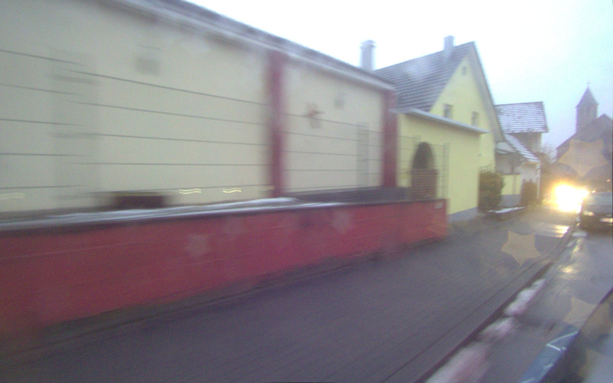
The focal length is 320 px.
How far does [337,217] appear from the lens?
5061mm

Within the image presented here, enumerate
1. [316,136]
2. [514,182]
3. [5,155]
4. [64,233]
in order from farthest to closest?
[514,182] > [316,136] > [5,155] > [64,233]

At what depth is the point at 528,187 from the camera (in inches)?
849

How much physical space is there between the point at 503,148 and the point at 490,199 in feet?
21.9

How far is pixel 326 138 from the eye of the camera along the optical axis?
754 cm

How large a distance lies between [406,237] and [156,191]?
483 centimetres

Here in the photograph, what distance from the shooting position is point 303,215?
455 centimetres

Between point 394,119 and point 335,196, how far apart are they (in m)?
3.57

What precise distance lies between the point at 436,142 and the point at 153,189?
9043 millimetres

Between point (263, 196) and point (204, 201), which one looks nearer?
point (204, 201)

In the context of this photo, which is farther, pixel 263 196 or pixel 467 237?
pixel 467 237

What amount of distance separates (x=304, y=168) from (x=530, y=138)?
27.6 metres

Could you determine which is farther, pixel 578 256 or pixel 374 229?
pixel 578 256

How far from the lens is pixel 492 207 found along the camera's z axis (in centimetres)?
1706

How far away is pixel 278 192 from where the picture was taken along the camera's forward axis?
630 cm

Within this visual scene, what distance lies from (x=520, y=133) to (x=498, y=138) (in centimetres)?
1299

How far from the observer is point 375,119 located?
891 centimetres

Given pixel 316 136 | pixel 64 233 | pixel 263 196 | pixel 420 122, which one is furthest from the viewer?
pixel 420 122

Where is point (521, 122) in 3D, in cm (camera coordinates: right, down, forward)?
(2090, -603, 3025)

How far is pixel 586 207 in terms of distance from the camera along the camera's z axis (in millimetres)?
12708

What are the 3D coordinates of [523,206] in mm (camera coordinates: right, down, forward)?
(12580, 1010, 18003)

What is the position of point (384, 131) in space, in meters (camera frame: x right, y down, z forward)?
(2.37, -1.57, 9.15)

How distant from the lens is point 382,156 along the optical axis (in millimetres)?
9184
